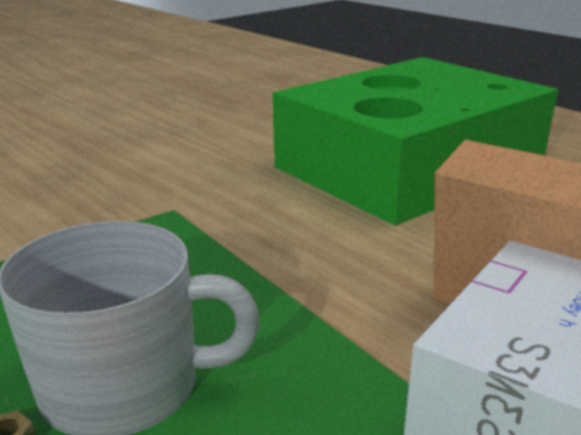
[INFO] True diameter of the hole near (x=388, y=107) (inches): 2
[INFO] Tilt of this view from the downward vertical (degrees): 64
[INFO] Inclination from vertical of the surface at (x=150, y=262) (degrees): 1
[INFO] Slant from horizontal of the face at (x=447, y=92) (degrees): 0
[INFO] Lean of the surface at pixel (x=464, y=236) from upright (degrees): 11
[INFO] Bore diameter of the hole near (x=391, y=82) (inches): 2
